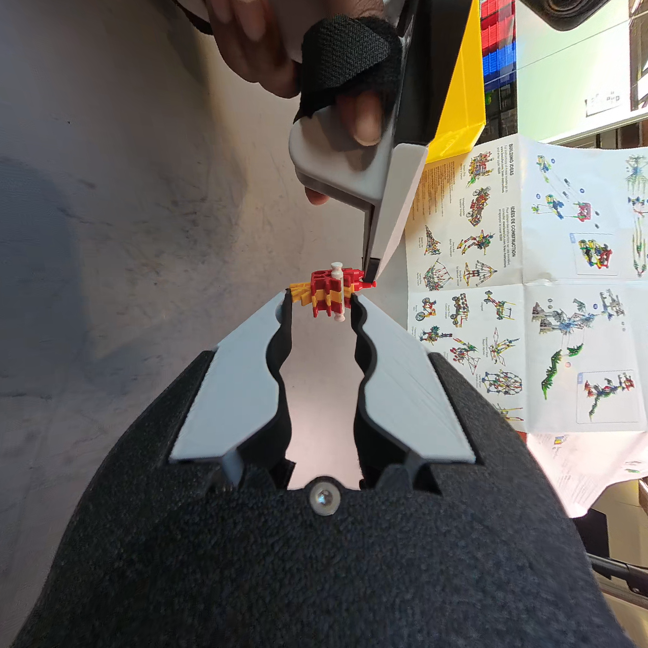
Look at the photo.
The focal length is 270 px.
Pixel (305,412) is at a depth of 210 mm.
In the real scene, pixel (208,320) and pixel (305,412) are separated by 107 mm, point to point.
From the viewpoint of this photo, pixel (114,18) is 113 mm away.
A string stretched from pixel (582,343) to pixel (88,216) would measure 471 mm.
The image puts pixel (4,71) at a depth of 88 mm.
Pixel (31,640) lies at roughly 39 mm from the camera.
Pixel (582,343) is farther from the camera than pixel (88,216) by 228 mm.
